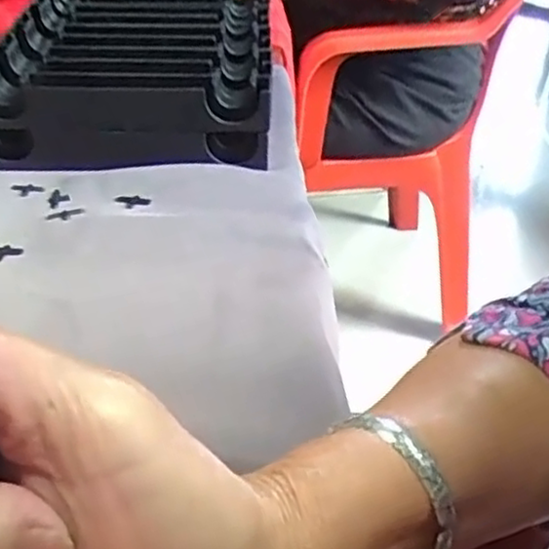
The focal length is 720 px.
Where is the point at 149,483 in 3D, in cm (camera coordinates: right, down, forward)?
(-2.5, 4.1, 14.2)

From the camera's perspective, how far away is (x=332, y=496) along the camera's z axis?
19.1 cm

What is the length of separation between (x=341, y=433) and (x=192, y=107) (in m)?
0.292

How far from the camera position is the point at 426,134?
970mm

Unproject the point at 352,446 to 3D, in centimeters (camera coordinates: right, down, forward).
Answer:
(2.3, 5.0, 21.2)

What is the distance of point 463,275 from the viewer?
3.889ft

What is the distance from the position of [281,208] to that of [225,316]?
107 mm

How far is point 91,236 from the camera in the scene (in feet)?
1.364

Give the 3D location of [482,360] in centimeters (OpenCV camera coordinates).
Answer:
(7.6, 3.1, 26.5)

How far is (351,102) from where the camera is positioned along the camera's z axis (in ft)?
2.988

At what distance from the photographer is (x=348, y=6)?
939 millimetres

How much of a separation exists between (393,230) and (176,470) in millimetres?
1365

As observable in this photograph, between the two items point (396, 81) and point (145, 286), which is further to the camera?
point (396, 81)

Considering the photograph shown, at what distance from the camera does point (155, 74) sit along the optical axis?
0.471 metres

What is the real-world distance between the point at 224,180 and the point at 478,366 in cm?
24.1

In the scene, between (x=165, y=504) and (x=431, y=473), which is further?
(x=431, y=473)

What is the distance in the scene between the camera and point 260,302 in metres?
0.376

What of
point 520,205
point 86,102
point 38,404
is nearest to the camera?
point 38,404

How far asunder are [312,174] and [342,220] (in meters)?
0.488

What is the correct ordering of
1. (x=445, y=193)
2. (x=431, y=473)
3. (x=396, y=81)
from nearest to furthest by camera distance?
(x=431, y=473) → (x=396, y=81) → (x=445, y=193)

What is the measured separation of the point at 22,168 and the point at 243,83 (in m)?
0.160

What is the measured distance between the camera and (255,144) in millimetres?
483
